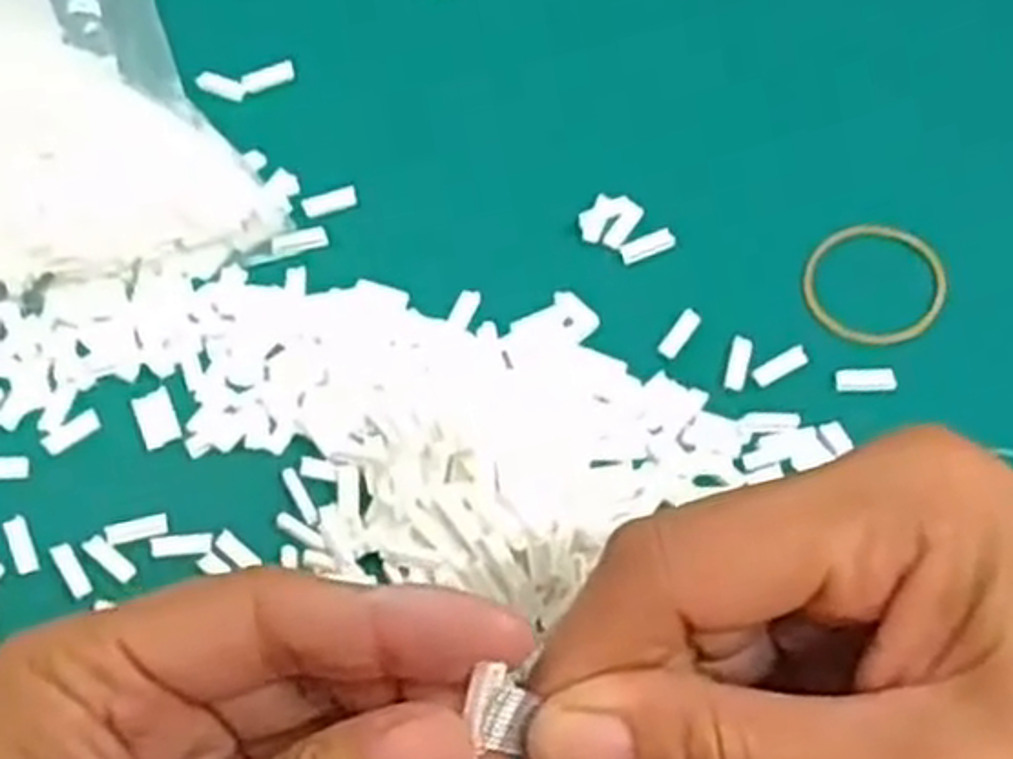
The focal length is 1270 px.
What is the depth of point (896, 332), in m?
0.32
